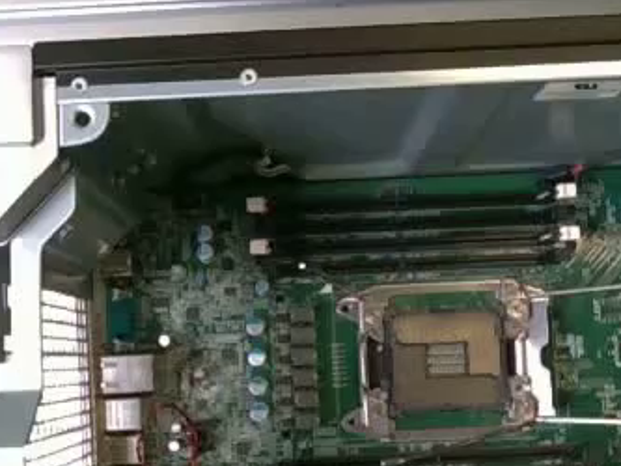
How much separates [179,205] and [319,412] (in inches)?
4.83

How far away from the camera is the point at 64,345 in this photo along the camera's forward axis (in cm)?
28.2

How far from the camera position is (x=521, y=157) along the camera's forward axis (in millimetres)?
346

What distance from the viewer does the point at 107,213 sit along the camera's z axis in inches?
10.84

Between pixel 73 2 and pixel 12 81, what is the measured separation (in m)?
0.208

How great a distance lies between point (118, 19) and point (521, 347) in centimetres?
27.0

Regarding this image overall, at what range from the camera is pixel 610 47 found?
221 mm

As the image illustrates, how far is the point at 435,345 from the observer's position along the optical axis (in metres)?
0.353

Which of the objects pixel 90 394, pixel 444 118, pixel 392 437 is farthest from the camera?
pixel 392 437

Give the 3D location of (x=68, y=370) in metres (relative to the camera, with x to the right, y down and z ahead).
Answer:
(-0.096, 0.055, 0.286)

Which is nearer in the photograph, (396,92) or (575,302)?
(396,92)

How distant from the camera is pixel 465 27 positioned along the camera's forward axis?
22.1 cm

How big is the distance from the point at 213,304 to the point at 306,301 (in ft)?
0.150

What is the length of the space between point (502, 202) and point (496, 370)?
0.270 ft

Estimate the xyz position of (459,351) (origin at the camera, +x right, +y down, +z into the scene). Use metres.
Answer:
(0.072, 0.058, 0.353)

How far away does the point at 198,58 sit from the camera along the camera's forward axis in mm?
221

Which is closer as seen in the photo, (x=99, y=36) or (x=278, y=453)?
(x=278, y=453)

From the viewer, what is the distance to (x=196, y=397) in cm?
35.1

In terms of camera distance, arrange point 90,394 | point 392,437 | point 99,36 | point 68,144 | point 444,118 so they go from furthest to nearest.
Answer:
point 99,36 > point 392,437 > point 90,394 > point 444,118 > point 68,144

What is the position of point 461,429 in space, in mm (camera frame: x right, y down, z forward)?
(73, 95, 346)

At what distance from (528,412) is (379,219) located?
0.118m

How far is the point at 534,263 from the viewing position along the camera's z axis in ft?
1.182

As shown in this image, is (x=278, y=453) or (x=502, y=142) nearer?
(x=502, y=142)
